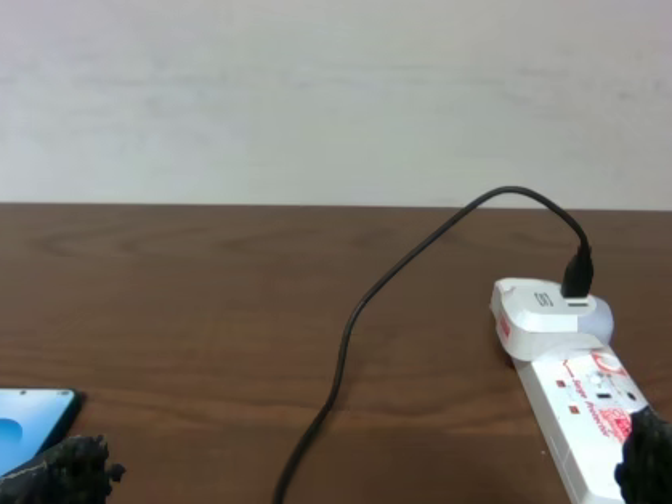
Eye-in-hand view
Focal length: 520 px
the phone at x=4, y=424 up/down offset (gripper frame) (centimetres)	down 13.4
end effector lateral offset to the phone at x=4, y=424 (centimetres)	left 20.8
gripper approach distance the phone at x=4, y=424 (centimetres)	17.5
